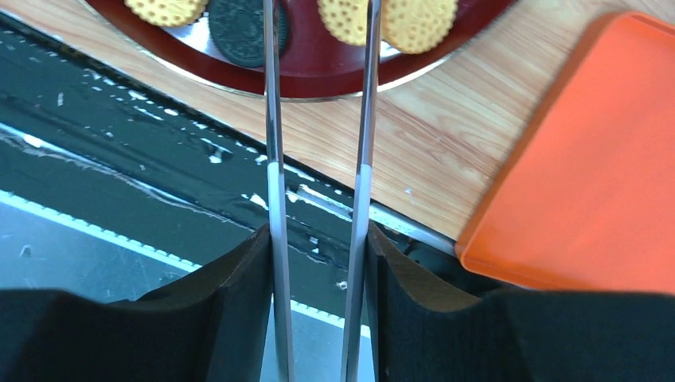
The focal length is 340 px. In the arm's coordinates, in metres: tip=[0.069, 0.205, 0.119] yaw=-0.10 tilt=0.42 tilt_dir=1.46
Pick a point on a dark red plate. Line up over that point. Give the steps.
Dark red plate: pixel (319, 61)
Where the gripper would land: (326, 152)
Error right in the image ≈ -0.002 m
Error up in the image ≈ 0.062 m
Image right, in the arm's axes = (cos(yaw), sin(yaw)) = (cos(-0.10), sin(-0.10)) = (0.995, -0.100)
Image up, in the arm's axes = (-sin(yaw), cos(yaw)) = (0.100, 0.995)
Move = error right · image right + error up · image up = -0.002 · (0.995, -0.100) + 0.062 · (0.100, 0.995) = (0.004, 0.062) m
New position = tip + move = (0.069, 0.205) + (0.004, 0.062) = (0.073, 0.267) m
Distance to move = √(0.004² + 0.062²) = 0.062 m
Lined up before the move (within 0.02 m)? 0.062 ≥ 0.02, so no
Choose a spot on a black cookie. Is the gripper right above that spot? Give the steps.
Black cookie: pixel (235, 15)
Where the gripper would land: (326, 152)
Error right in the image ≈ -0.048 m
Error up in the image ≈ 0.088 m
Image right, in the arm's axes = (cos(yaw), sin(yaw)) = (cos(-0.10), sin(-0.10)) = (0.995, -0.100)
Image up, in the arm's axes = (-sin(yaw), cos(yaw)) = (0.100, 0.995)
Move = error right · image right + error up · image up = -0.048 · (0.995, -0.100) + 0.088 · (0.100, 0.995) = (-0.039, 0.092) m
New position = tip + move = (0.069, 0.205) + (-0.039, 0.092) = (0.030, 0.297) m
Distance to move = √((-0.039)² + 0.092²) = 0.100 m
Lined up (within 0.02 m)? 0.100 ≥ 0.02, so no
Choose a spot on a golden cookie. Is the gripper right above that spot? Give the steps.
Golden cookie: pixel (162, 17)
Where the gripper would land: (326, 152)
Error right in the image ≈ -0.090 m
Error up in the image ≈ 0.087 m
Image right, in the arm's axes = (cos(yaw), sin(yaw)) = (cos(-0.10), sin(-0.10)) = (0.995, -0.100)
Image up, in the arm's axes = (-sin(yaw), cos(yaw)) = (0.100, 0.995)
Move = error right · image right + error up · image up = -0.090 · (0.995, -0.100) + 0.087 · (0.100, 0.995) = (-0.081, 0.096) m
New position = tip + move = (0.069, 0.205) + (-0.081, 0.096) = (-0.012, 0.301) m
Distance to move = √((-0.081)² + 0.096²) = 0.126 m
Lined up (within 0.02 m)? 0.126 ≥ 0.02, so no
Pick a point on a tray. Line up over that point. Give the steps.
Tray: pixel (570, 228)
Where the gripper would land: (326, 152)
Error right in the image ≈ 0.201 m
Error up in the image ≈ -0.069 m
Image right, in the arm's axes = (cos(yaw), sin(yaw)) = (cos(-0.10), sin(-0.10)) = (0.995, -0.100)
Image up, in the arm's axes = (-sin(yaw), cos(yaw)) = (0.100, 0.995)
Move = error right · image right + error up · image up = 0.201 · (0.995, -0.100) + (-0.069) · (0.100, 0.995) = (0.193, -0.089) m
New position = tip + move = (0.069, 0.205) + (0.193, -0.089) = (0.262, 0.116) m
Distance to move = √(0.193² + (-0.089)²) = 0.213 m
Lined up before the move (within 0.02 m)? 0.213 ≥ 0.02, so no
